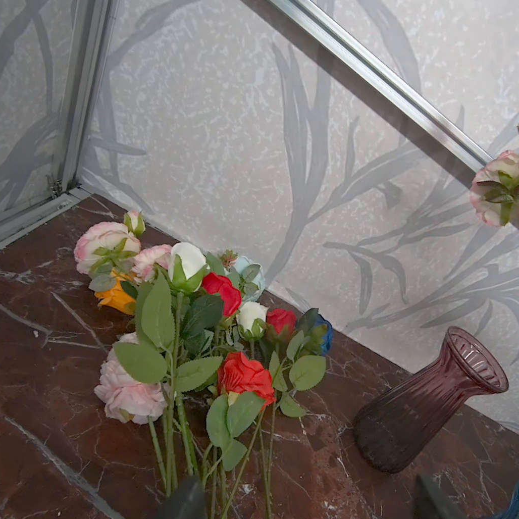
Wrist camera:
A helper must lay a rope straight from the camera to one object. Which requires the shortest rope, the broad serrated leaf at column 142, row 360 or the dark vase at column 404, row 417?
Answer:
the broad serrated leaf
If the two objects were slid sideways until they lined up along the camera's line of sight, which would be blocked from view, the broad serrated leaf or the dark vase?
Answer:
the dark vase
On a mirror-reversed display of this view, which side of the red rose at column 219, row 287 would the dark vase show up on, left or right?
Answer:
left
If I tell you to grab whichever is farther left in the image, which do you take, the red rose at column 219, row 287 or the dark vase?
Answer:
the red rose
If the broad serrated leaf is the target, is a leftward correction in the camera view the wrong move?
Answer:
no
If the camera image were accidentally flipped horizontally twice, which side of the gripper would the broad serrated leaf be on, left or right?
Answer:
left
